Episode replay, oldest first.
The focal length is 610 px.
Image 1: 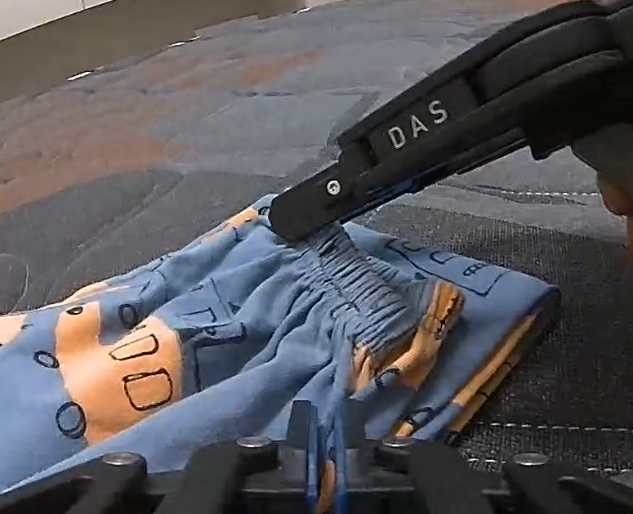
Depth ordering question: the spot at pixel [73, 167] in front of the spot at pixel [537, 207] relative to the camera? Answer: No
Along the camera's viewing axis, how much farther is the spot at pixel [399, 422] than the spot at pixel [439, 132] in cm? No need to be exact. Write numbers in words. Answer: Three centimetres
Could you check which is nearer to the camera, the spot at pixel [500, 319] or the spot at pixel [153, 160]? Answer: The spot at pixel [500, 319]
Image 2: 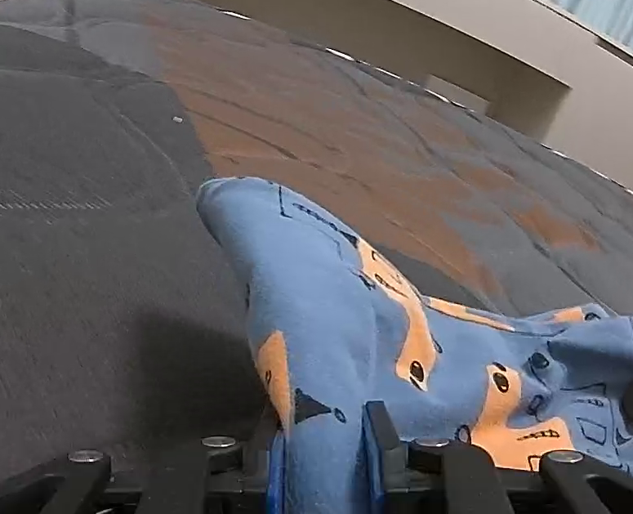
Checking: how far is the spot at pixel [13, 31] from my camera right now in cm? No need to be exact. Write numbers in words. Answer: Fifty-eight centimetres
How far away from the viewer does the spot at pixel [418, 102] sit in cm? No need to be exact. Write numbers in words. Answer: One hundred ten centimetres
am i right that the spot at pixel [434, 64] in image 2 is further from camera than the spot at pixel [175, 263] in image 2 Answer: Yes
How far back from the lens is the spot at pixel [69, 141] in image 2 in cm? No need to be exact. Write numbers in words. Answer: Forty-one centimetres
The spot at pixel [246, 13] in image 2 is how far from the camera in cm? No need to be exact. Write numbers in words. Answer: One hundred ninety-nine centimetres
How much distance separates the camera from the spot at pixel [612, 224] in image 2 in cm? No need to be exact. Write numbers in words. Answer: Ninety-three centimetres
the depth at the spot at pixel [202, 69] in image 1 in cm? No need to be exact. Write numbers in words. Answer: Ninety-one centimetres
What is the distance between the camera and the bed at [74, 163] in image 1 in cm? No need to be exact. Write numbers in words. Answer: Fifty-eight centimetres
